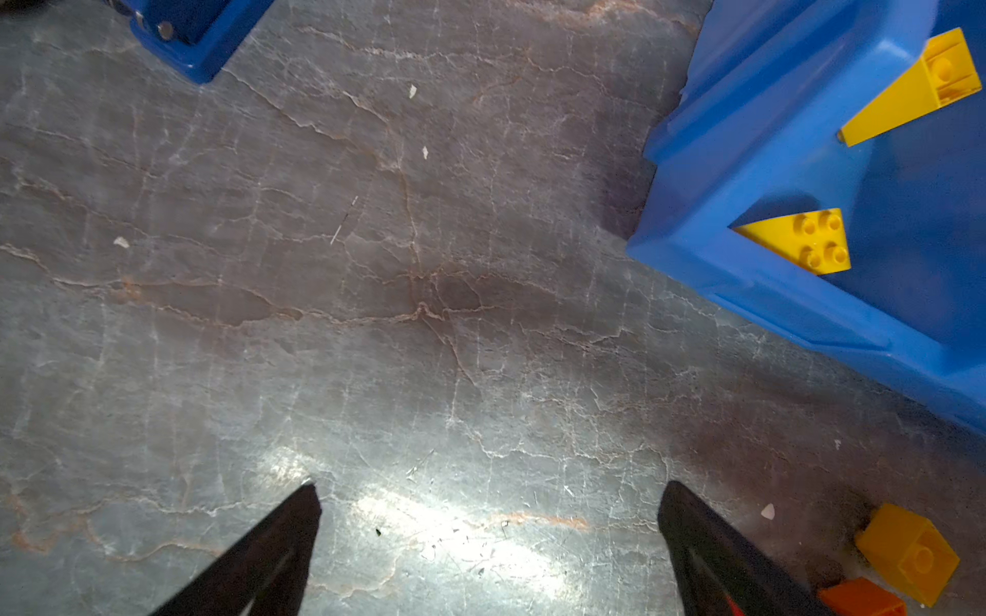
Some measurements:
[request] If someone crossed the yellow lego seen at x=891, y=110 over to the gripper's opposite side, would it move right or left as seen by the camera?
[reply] Left.
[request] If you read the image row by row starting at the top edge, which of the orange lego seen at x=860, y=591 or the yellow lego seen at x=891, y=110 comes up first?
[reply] The yellow lego.
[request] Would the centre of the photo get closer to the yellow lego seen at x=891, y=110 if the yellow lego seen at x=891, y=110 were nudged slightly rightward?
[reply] No.
